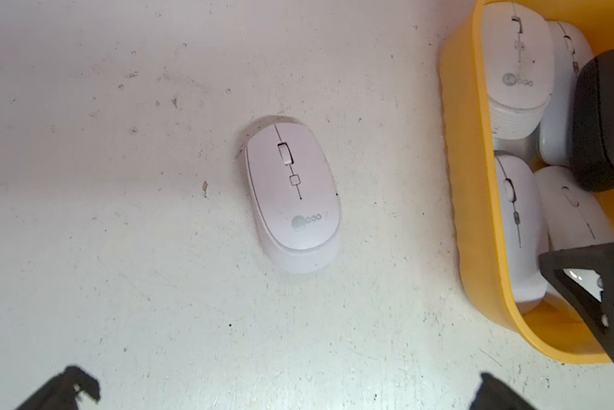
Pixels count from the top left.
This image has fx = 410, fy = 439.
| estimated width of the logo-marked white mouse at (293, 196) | 2 inches |
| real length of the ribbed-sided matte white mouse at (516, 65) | 4 inches |
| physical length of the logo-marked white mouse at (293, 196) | 4 inches |
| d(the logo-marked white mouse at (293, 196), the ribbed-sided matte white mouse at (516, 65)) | 7 inches |
